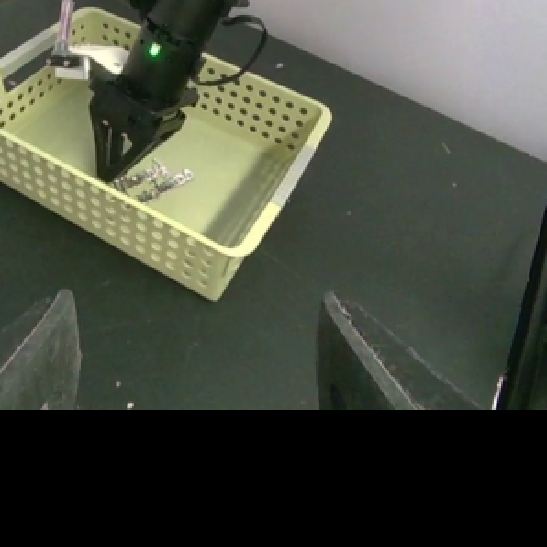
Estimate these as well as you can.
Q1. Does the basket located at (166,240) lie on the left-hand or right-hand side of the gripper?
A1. left

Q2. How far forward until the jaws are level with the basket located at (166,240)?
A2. 27.3 cm

